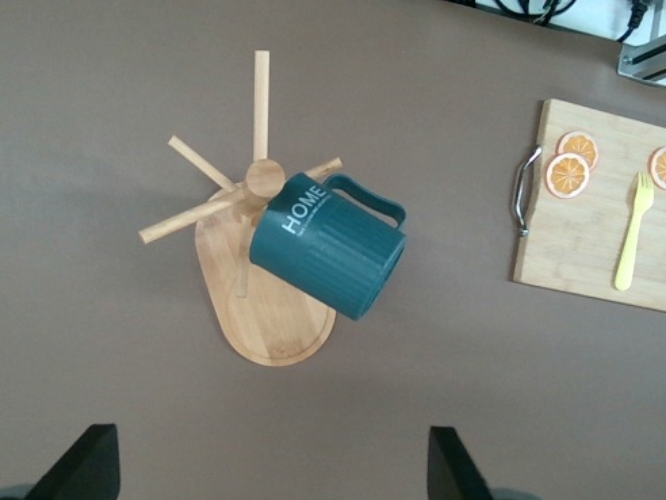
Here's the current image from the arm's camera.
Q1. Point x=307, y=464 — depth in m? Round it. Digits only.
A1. 0.62

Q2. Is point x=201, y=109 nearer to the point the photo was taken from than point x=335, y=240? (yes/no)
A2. No.

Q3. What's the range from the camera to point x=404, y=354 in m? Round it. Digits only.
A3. 0.65

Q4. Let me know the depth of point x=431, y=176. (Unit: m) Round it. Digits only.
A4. 0.66

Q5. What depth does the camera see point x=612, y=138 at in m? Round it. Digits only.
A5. 0.70

